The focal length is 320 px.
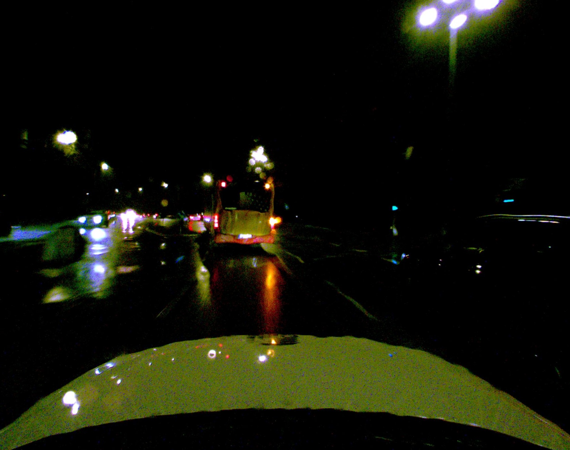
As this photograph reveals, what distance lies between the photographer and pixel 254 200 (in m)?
13.1

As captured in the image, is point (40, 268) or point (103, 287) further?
point (40, 268)

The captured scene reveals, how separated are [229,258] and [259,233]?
5.19 feet

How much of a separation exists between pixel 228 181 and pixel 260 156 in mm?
27101

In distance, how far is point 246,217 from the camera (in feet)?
42.6

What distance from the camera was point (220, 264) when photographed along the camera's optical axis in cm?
1282

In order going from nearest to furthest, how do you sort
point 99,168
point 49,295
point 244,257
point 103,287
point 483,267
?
point 483,267, point 49,295, point 103,287, point 244,257, point 99,168

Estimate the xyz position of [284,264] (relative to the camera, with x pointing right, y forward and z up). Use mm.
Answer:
(-40, 10024, -1217)

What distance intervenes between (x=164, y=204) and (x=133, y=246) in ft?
25.2

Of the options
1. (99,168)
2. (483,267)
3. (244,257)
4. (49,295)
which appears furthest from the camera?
(99,168)

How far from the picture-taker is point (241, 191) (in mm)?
12945

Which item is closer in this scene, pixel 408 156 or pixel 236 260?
pixel 236 260

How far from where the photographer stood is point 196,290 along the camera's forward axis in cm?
660

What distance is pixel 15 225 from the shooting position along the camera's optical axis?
16.2m

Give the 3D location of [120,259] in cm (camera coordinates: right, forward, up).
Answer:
(-532, 1009, -109)

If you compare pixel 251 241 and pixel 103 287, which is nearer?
pixel 103 287

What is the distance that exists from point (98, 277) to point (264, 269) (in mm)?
6944

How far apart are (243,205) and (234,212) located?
18.5 inches

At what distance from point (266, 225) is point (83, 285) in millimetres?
7566

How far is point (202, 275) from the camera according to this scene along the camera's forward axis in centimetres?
802

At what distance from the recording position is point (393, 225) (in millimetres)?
28119

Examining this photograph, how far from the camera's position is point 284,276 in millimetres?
8198

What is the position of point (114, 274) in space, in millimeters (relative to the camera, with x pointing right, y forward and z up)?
(-4173, 7661, -1193)
